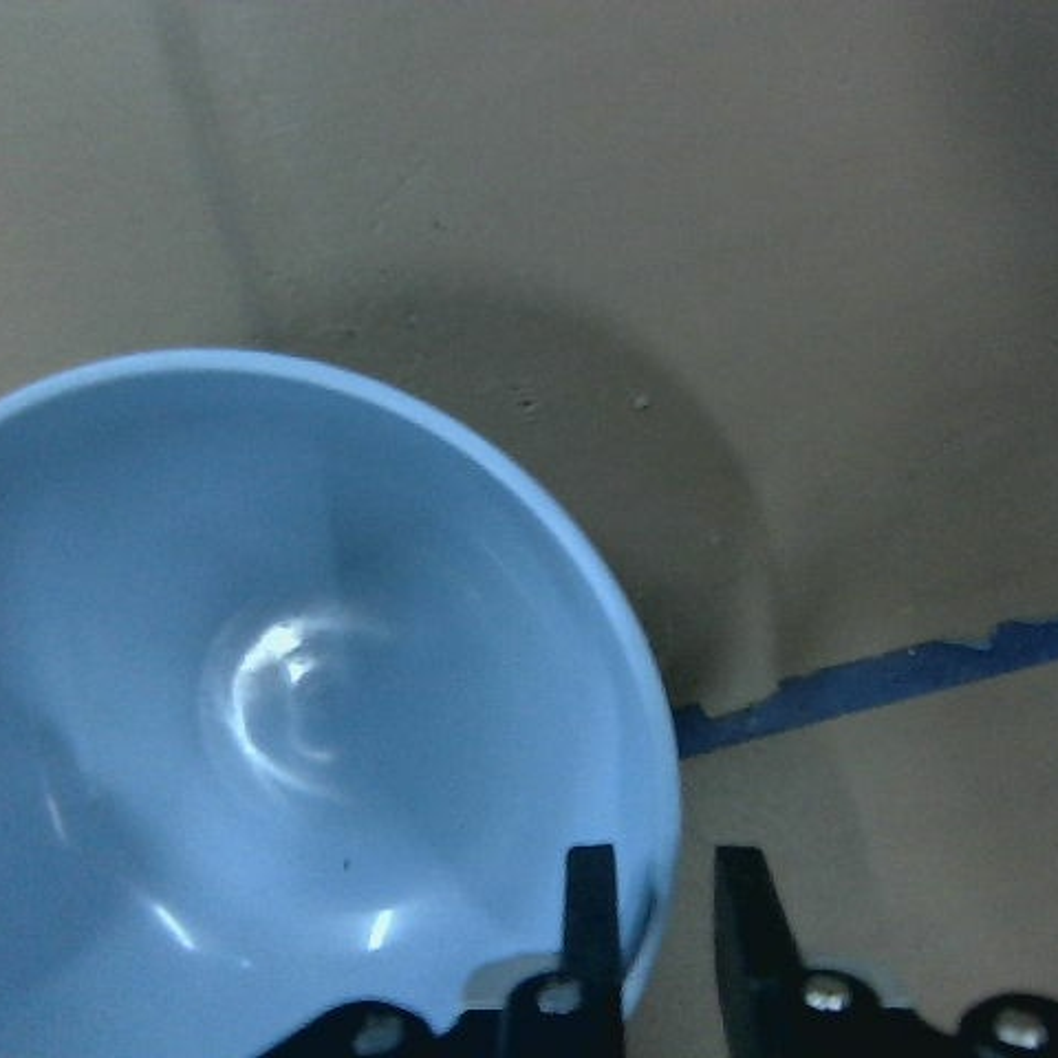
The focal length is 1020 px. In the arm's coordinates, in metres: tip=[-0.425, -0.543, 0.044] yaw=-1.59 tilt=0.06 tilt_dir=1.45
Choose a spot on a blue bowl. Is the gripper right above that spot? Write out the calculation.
Blue bowl: pixel (258, 728)
Spot straight below the gripper: (675, 898)
Gap right in the picture ≈ -0.080 m
Gap up in the picture ≈ 0.016 m
Picture right, in the arm's axes = (cos(yaw), sin(yaw)) = (cos(-1.59), sin(-1.59)) = (-0.019, -1.000)
Picture up, in the arm's axes = (-sin(yaw), cos(yaw)) = (1.000, -0.019)
Move = gap right × picture right + gap up × picture up = -0.080 × (-0.019, -1.000) + 0.016 × (1.000, -0.019) = (0.018, 0.080) m
Target = tip + move = (-0.425, -0.543) + (0.018, 0.080) = (-0.407, -0.463) m
Length of the move = √(0.018² + 0.080²) = 0.082 m
Lined up (within 0.02 m)? 0.082 ≥ 0.02, so no
